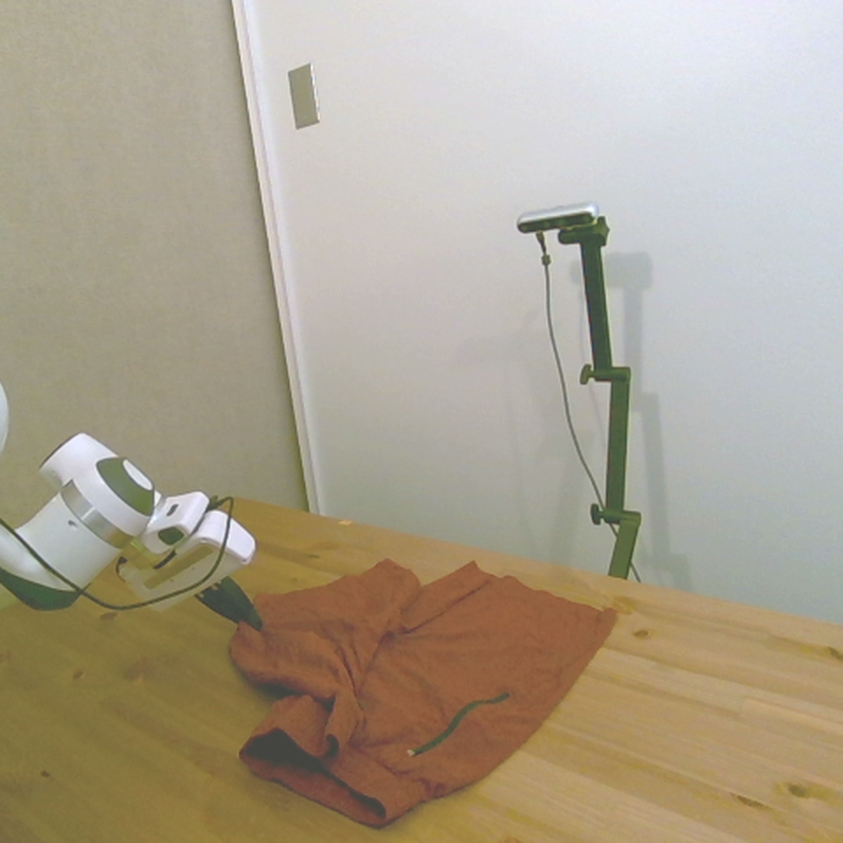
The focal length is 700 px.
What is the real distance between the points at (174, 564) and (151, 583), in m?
0.059
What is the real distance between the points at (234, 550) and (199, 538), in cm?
4.5
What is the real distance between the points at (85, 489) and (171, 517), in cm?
13.1
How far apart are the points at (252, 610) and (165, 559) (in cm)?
14.3
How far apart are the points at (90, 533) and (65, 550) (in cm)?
3.0
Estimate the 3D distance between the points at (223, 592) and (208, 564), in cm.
5.7
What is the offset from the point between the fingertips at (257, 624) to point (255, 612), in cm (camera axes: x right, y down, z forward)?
-0.1, -1.9, -0.8
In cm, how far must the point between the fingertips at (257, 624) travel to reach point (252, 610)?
2.7
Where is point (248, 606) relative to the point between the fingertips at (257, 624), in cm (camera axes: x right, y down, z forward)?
-1.0, -2.8, -1.6
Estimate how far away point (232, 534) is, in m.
0.850
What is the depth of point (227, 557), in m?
0.855
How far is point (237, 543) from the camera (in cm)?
84.8
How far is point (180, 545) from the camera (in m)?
0.848
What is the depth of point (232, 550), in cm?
84.2
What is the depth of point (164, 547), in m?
0.844
